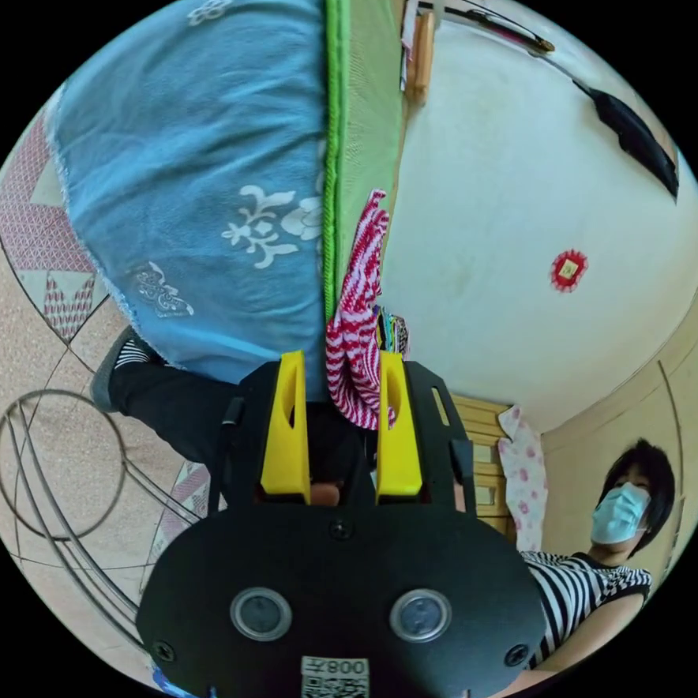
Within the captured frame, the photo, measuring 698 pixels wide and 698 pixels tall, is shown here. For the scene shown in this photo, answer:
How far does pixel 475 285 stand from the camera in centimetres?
113.6

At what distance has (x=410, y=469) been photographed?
0.213 ft

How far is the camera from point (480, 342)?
1.423m

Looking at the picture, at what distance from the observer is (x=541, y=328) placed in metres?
1.171

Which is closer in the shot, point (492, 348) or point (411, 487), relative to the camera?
point (411, 487)

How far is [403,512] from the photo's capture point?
4.8cm

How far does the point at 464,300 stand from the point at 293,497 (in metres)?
1.414

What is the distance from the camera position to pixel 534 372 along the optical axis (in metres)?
1.439

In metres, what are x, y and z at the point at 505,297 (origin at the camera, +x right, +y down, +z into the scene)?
(0.934, -0.319, 1.123)

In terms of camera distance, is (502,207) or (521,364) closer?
(502,207)

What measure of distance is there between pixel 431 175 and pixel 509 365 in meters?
1.446

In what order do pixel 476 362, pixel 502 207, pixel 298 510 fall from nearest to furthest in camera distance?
1. pixel 298 510
2. pixel 502 207
3. pixel 476 362

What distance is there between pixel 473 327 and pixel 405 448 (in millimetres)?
1524

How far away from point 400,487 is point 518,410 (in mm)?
2459

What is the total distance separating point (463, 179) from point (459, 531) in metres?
1.189

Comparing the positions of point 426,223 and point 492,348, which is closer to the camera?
point 426,223

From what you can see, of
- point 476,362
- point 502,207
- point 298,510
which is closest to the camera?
point 298,510

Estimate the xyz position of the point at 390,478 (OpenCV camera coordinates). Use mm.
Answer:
(13, 41, 63)

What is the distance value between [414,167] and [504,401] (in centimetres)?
205.3

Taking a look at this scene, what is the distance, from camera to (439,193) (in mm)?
845

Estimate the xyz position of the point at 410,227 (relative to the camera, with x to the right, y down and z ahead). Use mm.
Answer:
(310, -617, 1012)

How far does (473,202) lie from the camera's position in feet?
2.703

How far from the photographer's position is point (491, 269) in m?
1.038
